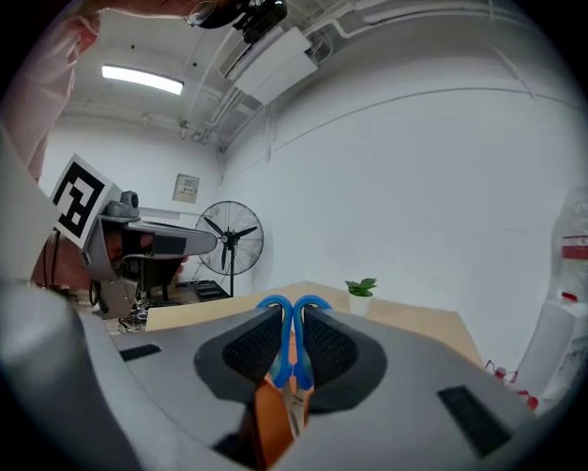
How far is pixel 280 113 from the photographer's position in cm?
150.9

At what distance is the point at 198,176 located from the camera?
231.8cm

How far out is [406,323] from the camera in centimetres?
42.0

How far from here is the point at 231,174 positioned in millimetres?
2278

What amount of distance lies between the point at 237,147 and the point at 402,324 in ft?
9.936

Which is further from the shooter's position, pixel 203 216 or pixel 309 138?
pixel 203 216

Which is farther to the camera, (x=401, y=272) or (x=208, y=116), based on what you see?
(x=208, y=116)

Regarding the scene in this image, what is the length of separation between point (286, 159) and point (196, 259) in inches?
97.76

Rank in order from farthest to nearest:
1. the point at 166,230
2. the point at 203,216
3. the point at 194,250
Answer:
the point at 203,216 → the point at 194,250 → the point at 166,230

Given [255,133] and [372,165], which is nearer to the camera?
[372,165]

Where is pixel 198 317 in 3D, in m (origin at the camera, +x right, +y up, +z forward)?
(-0.346, -0.298, 0.415)

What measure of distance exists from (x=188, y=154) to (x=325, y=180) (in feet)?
9.096

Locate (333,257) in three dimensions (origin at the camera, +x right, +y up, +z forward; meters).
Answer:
(0.264, -0.148, 0.924)

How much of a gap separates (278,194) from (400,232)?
1094mm

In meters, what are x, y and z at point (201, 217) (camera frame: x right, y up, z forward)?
(-0.935, 0.183, 1.275)

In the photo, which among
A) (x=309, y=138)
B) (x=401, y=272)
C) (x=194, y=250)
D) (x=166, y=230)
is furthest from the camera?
(x=309, y=138)

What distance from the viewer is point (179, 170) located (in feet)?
6.749

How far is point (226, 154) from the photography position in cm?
258.6

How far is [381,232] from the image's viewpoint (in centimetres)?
72.9

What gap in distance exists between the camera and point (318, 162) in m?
1.061

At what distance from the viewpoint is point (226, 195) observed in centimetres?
233.2

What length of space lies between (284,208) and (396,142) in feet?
3.291

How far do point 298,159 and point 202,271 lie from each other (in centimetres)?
270.2
